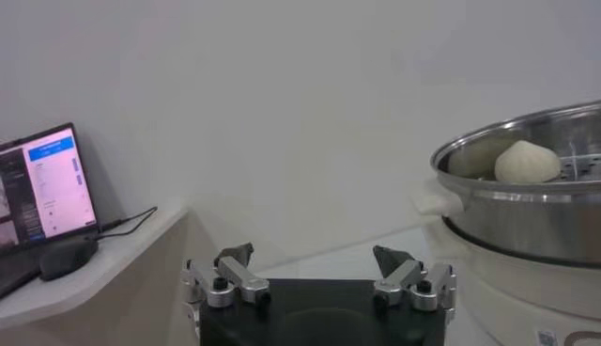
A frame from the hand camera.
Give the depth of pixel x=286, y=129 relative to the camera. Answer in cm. 65.9 centimetres.
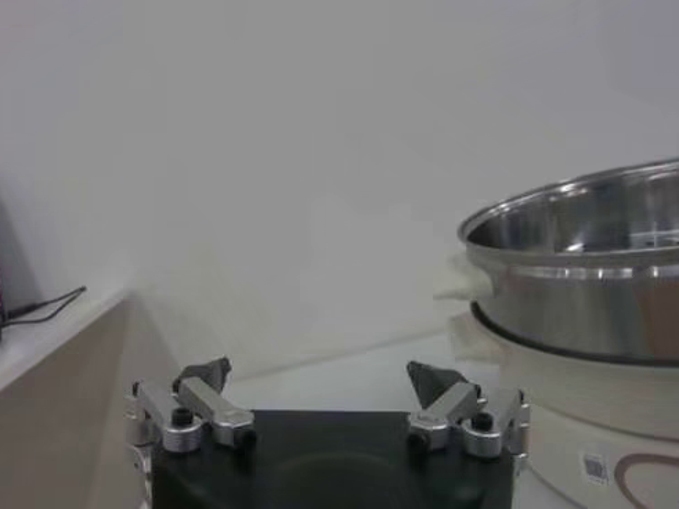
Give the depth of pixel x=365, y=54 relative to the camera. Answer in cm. 65.0 centimetres.
